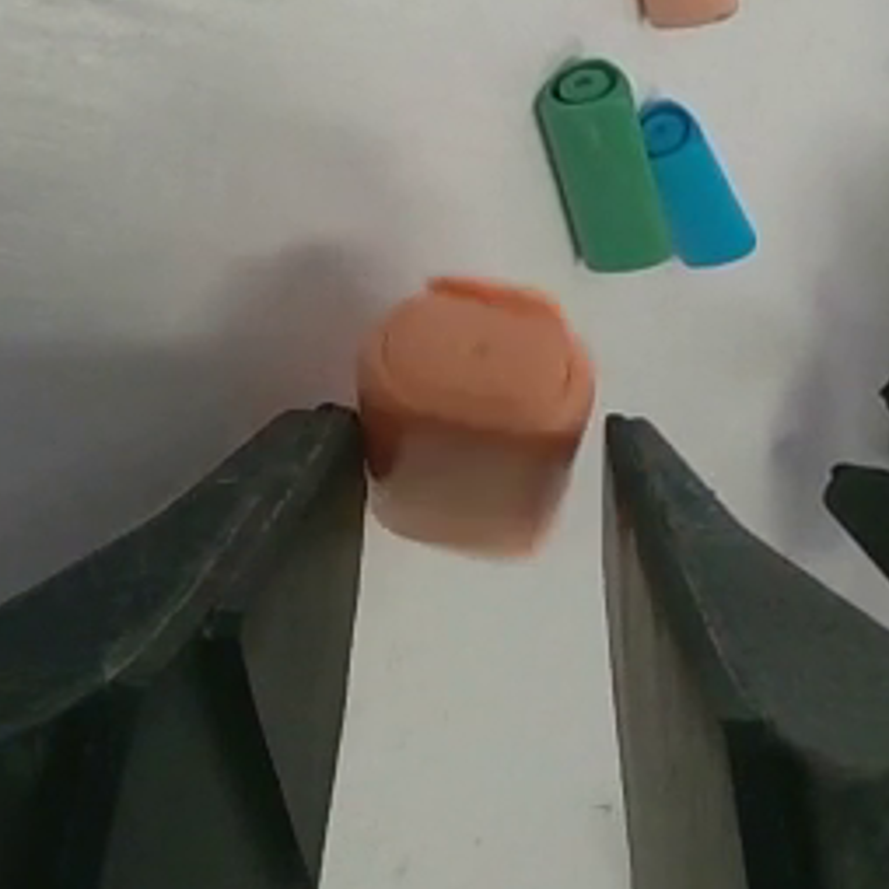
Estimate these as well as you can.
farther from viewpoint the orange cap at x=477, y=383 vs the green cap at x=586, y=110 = The green cap.
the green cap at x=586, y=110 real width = 1.2 cm.
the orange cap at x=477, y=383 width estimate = 2.4 cm.
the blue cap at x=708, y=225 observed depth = 21.3 cm.
